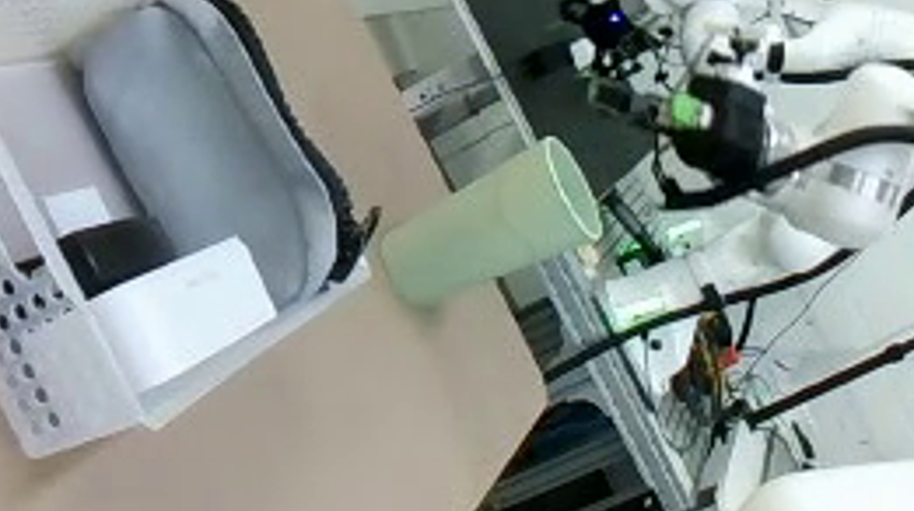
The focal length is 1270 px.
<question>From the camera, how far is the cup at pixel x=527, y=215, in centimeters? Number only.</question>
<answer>95.3</answer>
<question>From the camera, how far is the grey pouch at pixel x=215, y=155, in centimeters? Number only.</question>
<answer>70.1</answer>
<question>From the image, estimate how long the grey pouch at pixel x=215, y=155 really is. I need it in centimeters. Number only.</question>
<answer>18.5</answer>
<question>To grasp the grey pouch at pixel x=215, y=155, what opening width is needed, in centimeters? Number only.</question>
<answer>9.9</answer>
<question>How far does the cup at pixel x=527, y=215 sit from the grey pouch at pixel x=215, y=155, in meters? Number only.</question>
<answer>0.329</answer>
